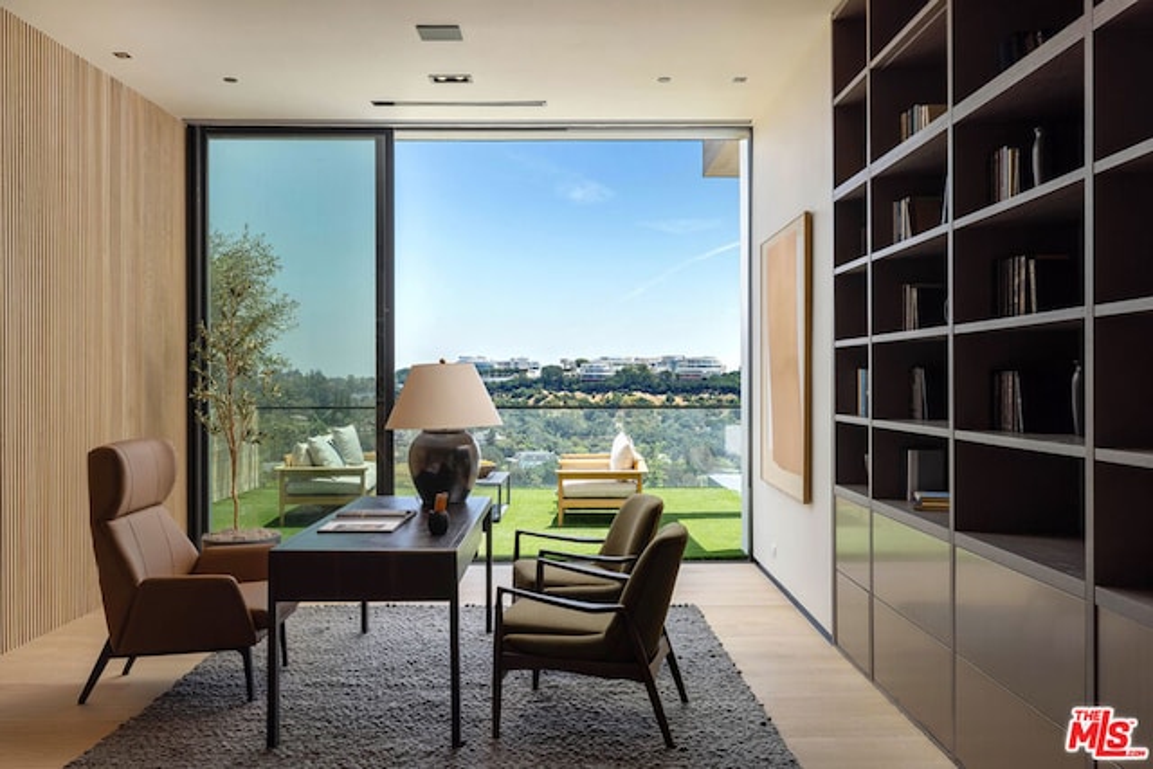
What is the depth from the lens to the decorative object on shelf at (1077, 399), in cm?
249.8
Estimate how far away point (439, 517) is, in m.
3.449
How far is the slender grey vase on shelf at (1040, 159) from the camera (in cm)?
267.4
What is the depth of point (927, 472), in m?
3.586
